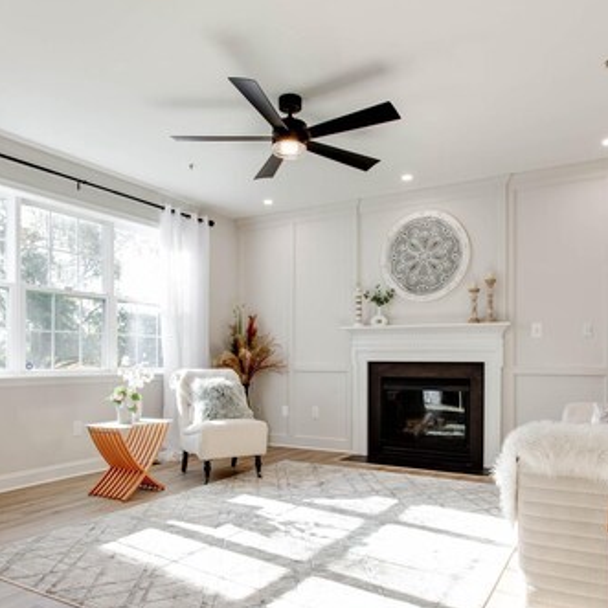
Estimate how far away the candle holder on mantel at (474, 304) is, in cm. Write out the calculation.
Edge pixels: (474, 284), (473, 323)
Physical size ≈ 35.5 cm
Apparent size = √((474 − 473)² + (323 − 284)²) = 39 px
Focal length ≈ 520 px
Depth = focal length × physical size ÷ apparent size = 520 × 35.5 ÷ 39 = 473.3 cm
